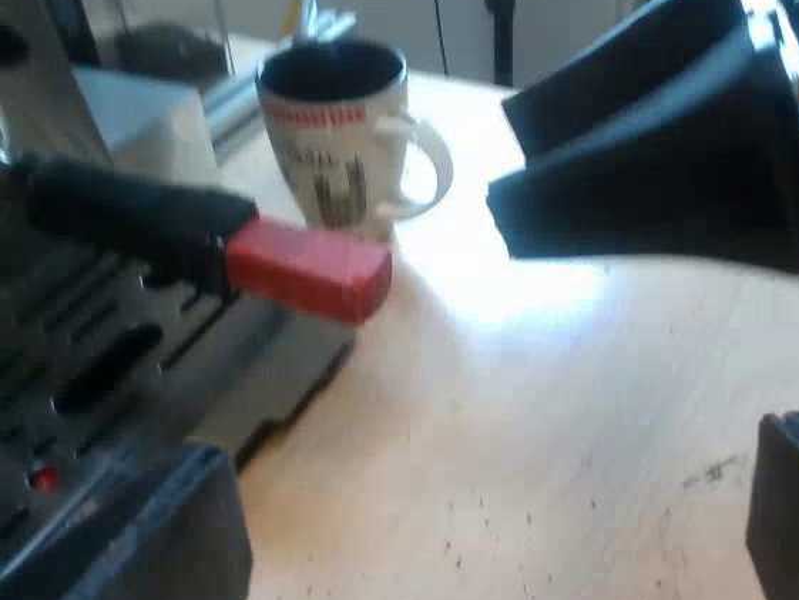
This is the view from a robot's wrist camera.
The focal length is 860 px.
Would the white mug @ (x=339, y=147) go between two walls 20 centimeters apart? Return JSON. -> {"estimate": true}
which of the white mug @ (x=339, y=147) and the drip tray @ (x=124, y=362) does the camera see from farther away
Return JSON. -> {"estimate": "white mug"}
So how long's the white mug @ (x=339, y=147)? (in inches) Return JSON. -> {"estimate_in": 4.3}
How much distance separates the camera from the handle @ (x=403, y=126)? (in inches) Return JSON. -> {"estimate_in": 17.9}
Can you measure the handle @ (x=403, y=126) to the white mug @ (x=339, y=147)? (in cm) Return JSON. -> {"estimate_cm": 3.6}
